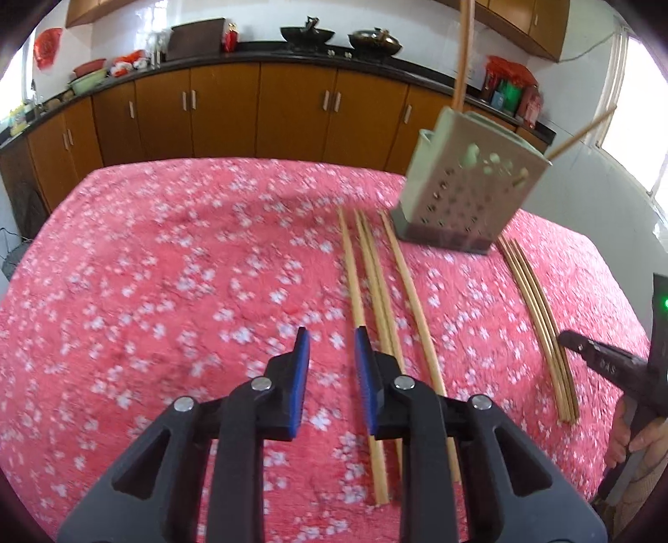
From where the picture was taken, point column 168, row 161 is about 11 inches away.
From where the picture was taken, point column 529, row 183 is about 7 inches away.
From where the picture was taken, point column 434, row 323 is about 7 inches away.
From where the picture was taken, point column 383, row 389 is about 3 inches away.
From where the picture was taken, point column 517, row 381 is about 6 inches away.
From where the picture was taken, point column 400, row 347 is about 7 inches away.
